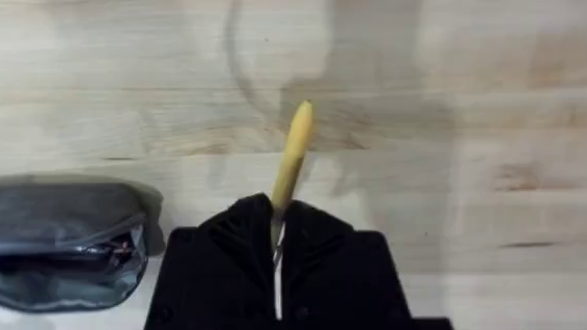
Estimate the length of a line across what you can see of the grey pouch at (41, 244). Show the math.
Physical span ≈ 11.7 cm
Endpoints: (41, 183), (43, 311)
Span in the image = √((43 - 41)² + (311 - 183)²) = 128 px
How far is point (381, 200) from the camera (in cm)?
36.1
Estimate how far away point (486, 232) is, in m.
0.366
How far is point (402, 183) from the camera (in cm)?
35.2
